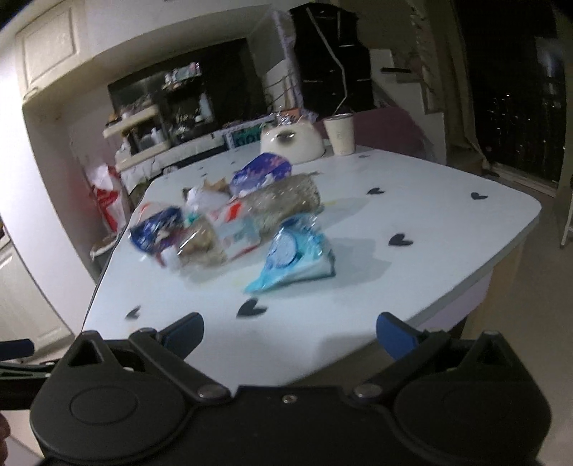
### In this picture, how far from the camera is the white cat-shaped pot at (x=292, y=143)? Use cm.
63.5 cm

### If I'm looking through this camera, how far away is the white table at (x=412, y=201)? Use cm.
36.5 cm

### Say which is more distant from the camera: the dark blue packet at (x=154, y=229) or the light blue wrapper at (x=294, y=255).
the dark blue packet

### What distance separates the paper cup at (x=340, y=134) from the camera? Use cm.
61.0 cm

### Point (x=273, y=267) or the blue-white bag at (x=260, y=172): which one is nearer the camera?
point (x=273, y=267)

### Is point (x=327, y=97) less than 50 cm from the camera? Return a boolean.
false

